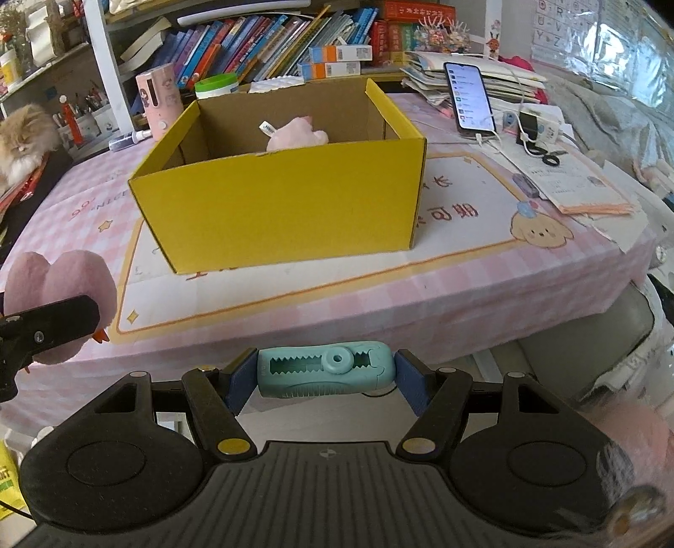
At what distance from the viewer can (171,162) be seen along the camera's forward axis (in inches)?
11.08

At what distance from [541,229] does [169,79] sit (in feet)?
2.252

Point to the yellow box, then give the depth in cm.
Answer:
[287, 211], 25.0 cm

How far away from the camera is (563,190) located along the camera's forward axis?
347 mm

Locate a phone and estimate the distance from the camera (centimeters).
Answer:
(470, 99), 44.8 centimeters

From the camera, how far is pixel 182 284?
0.948 ft

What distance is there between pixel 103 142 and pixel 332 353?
2.994 feet

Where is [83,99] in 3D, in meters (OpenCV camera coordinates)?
(-0.712, -0.534, 0.605)

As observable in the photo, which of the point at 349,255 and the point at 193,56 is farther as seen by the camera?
the point at 193,56

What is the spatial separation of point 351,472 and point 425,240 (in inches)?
11.31

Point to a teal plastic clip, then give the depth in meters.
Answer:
(327, 373), 0.125 meters

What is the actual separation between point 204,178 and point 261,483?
0.220 m

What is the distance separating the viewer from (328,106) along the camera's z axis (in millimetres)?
371

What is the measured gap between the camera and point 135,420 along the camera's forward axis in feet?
0.194

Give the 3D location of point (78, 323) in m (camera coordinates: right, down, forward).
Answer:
(-0.106, 0.019, 0.103)

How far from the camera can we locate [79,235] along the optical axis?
367 mm

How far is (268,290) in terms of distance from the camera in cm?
27.8

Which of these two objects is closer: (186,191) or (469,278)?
(186,191)

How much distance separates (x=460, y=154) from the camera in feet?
1.413

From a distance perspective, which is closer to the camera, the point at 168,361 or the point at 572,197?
the point at 168,361
